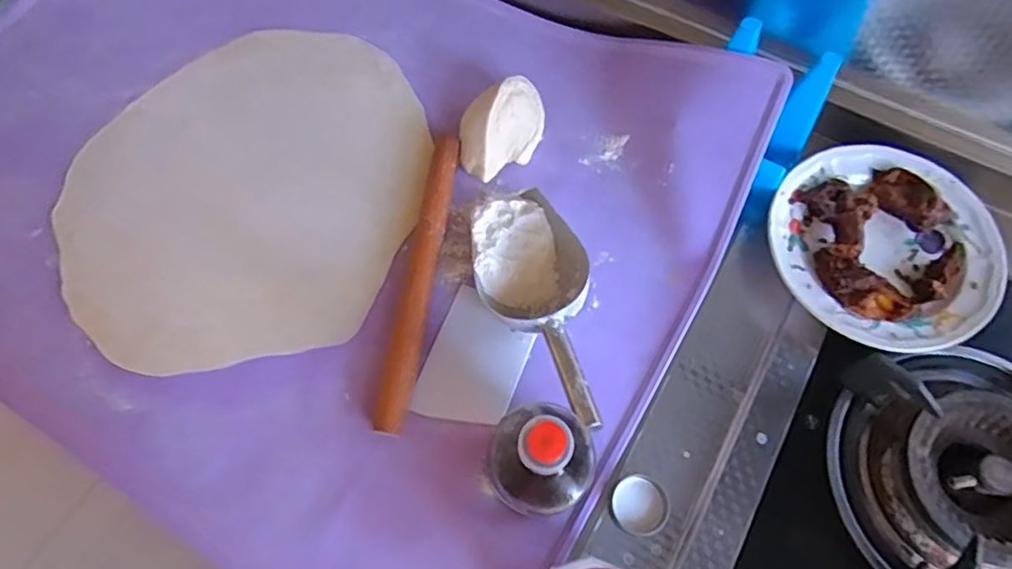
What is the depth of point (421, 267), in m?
0.53
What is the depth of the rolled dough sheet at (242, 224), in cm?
59.1
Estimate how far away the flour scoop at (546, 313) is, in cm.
51.7
